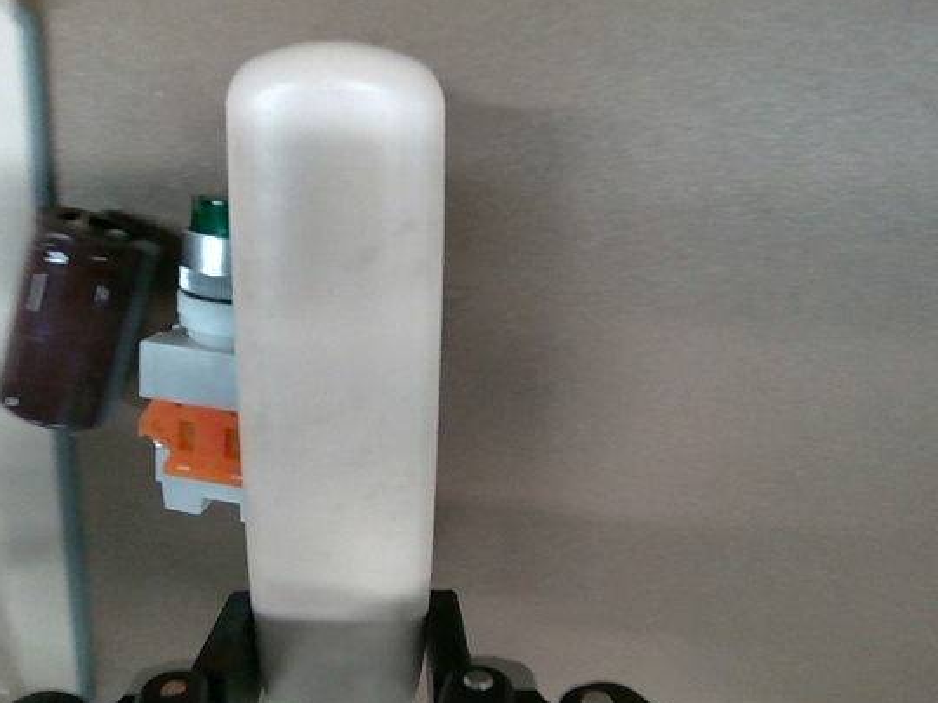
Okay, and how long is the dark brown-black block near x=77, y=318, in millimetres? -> 53 millimetres.
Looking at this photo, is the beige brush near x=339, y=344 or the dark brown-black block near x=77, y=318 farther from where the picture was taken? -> The dark brown-black block.
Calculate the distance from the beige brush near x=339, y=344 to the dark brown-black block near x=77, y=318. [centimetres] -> 7.2 centimetres.
